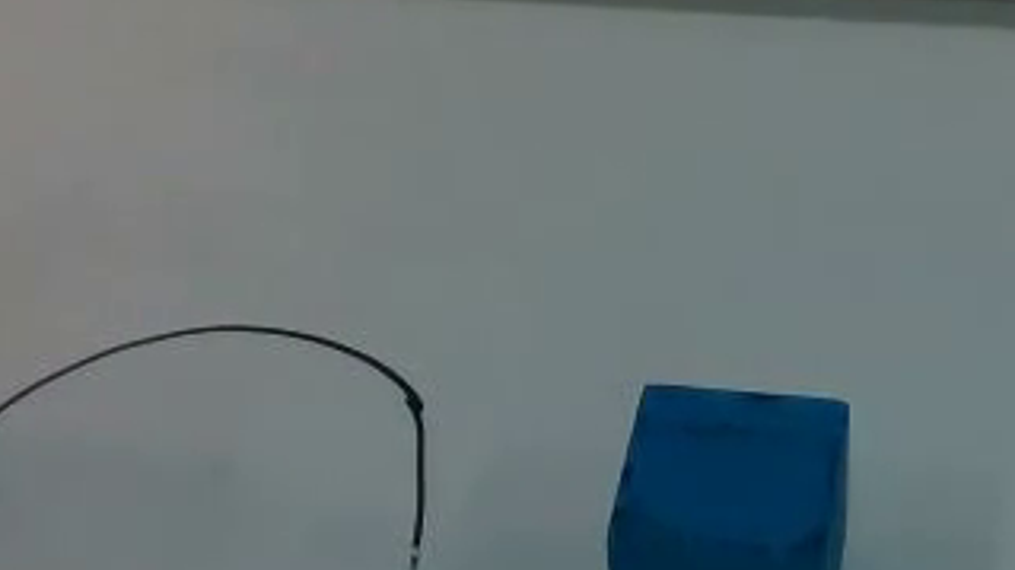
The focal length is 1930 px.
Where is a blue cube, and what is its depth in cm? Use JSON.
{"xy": [730, 507], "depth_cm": 43.9}
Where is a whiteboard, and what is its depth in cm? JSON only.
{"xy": [539, 195], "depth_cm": 59.2}
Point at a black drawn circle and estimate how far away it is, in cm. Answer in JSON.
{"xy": [278, 332], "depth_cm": 55.9}
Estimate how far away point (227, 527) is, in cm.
51.1
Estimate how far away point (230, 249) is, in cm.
58.3
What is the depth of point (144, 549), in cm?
50.8
